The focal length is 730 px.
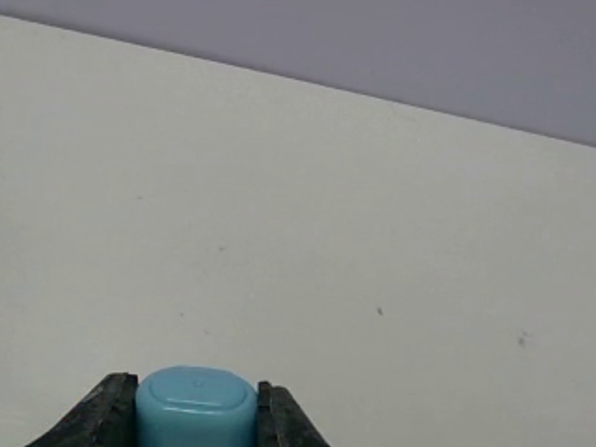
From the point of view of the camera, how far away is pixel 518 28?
427mm

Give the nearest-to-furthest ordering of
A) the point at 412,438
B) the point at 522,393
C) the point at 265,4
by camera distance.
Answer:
the point at 412,438 → the point at 522,393 → the point at 265,4

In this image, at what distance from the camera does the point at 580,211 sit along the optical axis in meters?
0.47

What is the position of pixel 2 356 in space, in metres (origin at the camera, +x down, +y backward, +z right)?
(0.065, -0.344, -0.145)

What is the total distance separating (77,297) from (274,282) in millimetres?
106

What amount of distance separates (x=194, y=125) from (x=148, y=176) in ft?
0.15

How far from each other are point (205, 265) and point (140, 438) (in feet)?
0.86

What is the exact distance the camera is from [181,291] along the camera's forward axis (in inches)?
15.10

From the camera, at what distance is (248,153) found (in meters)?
0.44

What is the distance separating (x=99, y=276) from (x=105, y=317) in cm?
2.4

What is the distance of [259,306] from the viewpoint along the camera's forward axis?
38.9cm

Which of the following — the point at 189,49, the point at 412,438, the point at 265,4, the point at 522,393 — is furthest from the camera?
the point at 189,49

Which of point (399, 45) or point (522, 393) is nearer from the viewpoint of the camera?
point (522, 393)

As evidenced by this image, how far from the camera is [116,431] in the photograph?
11.1 cm

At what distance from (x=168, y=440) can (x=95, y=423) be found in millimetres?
25

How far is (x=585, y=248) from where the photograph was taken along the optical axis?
1.497 feet

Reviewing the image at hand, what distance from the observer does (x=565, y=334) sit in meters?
0.42

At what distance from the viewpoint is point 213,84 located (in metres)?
0.46

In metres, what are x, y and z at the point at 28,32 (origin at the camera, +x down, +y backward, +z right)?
(-0.116, -0.449, -0.165)

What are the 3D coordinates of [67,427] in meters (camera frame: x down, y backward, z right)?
(0.032, -0.109, -0.036)

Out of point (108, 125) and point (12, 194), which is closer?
point (12, 194)
